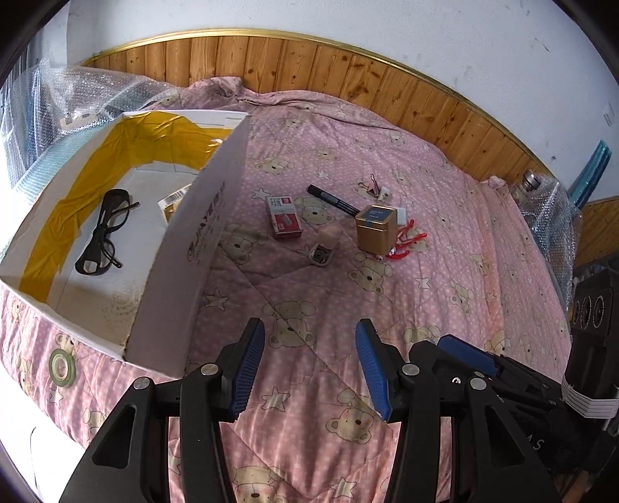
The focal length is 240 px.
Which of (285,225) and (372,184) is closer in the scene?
(285,225)

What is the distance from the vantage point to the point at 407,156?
1.799 ft

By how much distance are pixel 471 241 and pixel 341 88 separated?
1.651 feet

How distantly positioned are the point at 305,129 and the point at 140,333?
52.1 cm

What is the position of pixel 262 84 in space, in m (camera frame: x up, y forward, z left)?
(0.494, 0.516, 0.131)

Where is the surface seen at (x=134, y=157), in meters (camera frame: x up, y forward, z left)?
(0.183, 0.300, 0.306)

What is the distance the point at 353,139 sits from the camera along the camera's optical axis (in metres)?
0.52

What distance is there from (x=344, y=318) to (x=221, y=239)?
18.3 cm

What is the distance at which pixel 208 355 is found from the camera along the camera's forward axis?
8.36 inches

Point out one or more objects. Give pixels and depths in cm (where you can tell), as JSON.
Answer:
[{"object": "tape roll", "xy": [61, 366]}, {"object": "marker", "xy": [333, 199], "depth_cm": 36.7}, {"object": "small carton", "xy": [173, 201], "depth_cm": 24.0}, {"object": "staple box", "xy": [284, 221], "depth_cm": 31.3}, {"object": "quilt", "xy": [445, 301], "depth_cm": 31.7}]

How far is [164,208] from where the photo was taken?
0.761ft

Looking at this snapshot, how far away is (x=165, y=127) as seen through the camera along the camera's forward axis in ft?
0.87

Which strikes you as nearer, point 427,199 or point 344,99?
point 427,199

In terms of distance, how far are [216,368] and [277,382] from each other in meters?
0.16

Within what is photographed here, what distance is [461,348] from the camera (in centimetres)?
15.7

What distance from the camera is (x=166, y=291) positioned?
147 millimetres

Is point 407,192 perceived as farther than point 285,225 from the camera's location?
Yes

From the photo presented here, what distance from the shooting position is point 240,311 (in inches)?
9.73
